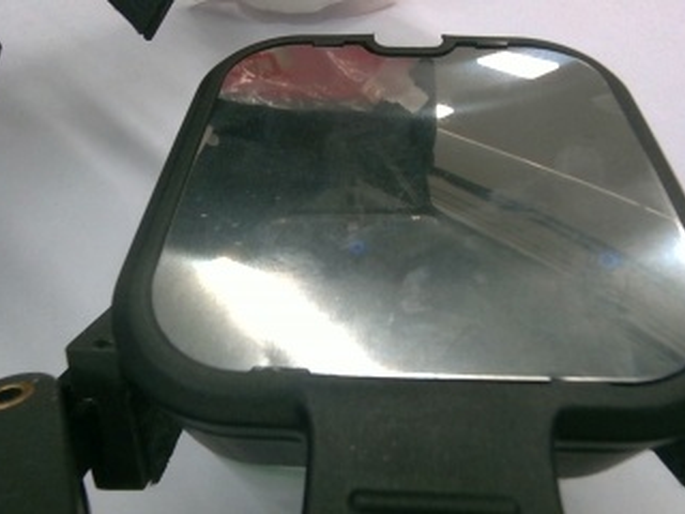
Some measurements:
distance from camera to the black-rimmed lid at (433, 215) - 0.082 meters
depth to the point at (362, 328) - 0.069 meters
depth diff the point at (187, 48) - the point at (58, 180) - 0.045 meters
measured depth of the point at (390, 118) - 0.094 meters
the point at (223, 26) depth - 0.250 meters
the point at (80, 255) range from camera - 0.175 meters
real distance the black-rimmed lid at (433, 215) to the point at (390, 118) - 0.025 meters
